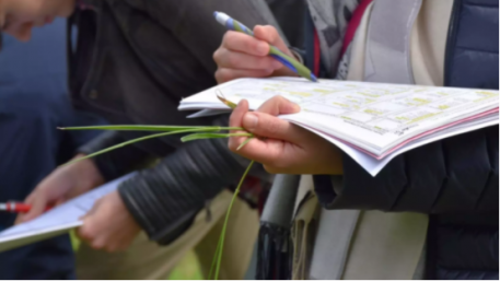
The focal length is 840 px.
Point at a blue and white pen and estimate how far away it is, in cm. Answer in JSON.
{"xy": [271, 49], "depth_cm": 86.0}
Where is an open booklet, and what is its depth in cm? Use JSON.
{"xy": [363, 113], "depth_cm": 71.4}
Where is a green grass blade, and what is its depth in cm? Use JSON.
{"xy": [148, 127], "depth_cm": 70.3}
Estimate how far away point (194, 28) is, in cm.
107.0
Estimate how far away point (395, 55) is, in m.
0.824
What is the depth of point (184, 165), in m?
1.149
